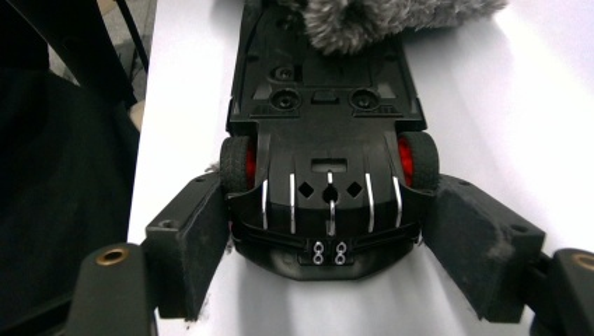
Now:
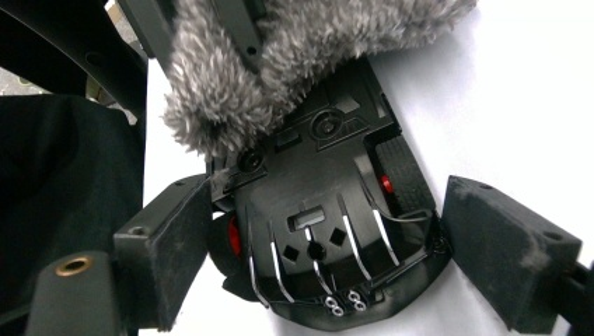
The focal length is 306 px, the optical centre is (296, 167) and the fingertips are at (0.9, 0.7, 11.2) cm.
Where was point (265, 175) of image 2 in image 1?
[296, 117]
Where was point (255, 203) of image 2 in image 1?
[281, 137]
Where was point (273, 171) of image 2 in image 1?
[306, 117]
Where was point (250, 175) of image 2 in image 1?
[280, 112]
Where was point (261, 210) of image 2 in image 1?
[286, 144]
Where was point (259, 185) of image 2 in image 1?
[289, 123]
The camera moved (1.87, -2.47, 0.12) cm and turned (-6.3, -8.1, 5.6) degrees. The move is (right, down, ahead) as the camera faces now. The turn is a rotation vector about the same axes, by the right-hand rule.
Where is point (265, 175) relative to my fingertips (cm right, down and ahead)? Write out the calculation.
Match in image 1: (296, 117)
Lens distortion: small
Without the rotation = (296, 117) rotated by (6.3, 8.1, -5.6) degrees = (333, 79)
Disparity in y = 79 − 175 = -96 px
Pixels from centre = 79 − 167 = -88 px
Depth = (focal length × move down − pixels from centre × move ahead) / disparity = (306 × (-2.47) − (-88) × 0.12) / (-96) = (-755.82 − (-10.56)) / (-96) = -745.26 / (-96) = 7.8 cm
Right of the camera = (x − centre x) × depth / focal length = (265 − 296) × 7.8 / 306 = -0.8 cm
Down from the camera = (y − centre y) × depth / focal length = (175 − 167) × 7.8 / 306 = 0.2 cm
From the fingertips = (right, down, depth) − fingertips = (-0.8, 0.2, 7.8) − (0.9, 0.7, 11.2) = (-1.7, -0.5, -3.4) cm
Would the fingertips close on that exact spot? maybe
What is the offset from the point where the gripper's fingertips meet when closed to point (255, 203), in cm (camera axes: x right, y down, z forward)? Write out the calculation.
Match in image 1: (281, 137)
Lens distortion: small
Without the rotation = (281, 137) rotated by (6.3, 8.1, -5.6) degrees = (320, 102)
Disparity in y = 102 − 203 = -101 px
Pixels from centre = 102 − 167 = -65 px
Depth = (focal length × move down − pixels from centre × move ahead) / disparity = (306 × (-2.47) − (-65) × 0.12) / (-101) = (-755.82 − (-7.8)) / (-101) = -748.02 / (-101) = 7.4 cm
Right of the camera = (x − centre x) × depth / focal length = (255 − 296) × 7.4 / 306 = -1.0 cm
Down from the camera = (y − centre y) × depth / focal length = (203 − 167) × 7.4 / 306 = 0.9 cm
From the fingertips = (right, down, depth) − fingertips = (-1.0, 0.9, 7.4) − (0.9, 0.7, 11.2) = (-1.9, 0.2, -3.8) cm
Would the fingertips close on that exact spot? maybe
